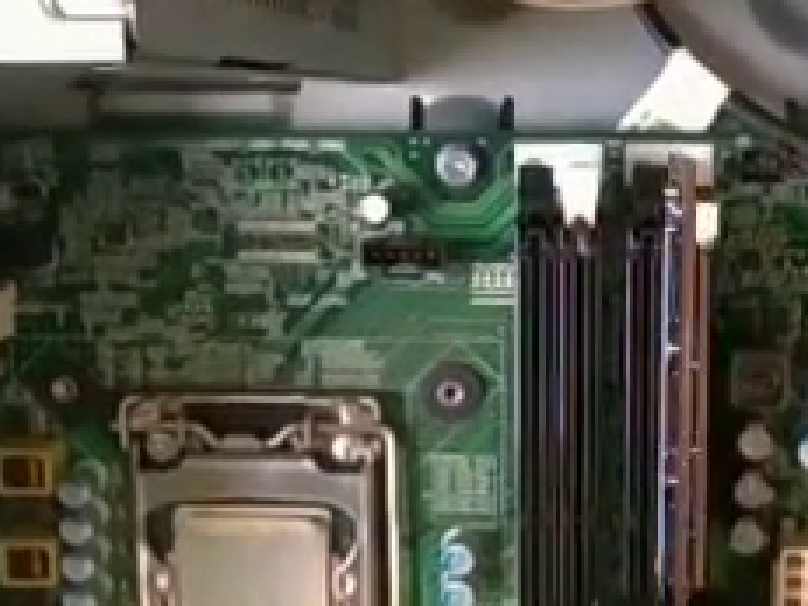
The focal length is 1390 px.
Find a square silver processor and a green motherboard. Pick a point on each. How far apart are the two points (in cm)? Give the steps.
Square silver processor: at (257, 569), depth ≈ 26.6 cm
Green motherboard: at (85, 453), depth ≈ 26.8 cm
Offset across the image ≈ 4.0 cm
Depth offset = 26.8 - 26.6 = 0.2 cm
Straight-line distance = √(offset across the image² + depth offset²) = √(4.0² + 0.2²) = 4.0 cm
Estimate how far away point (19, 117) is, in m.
0.27
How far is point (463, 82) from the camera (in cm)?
26.7
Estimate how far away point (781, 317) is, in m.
0.26
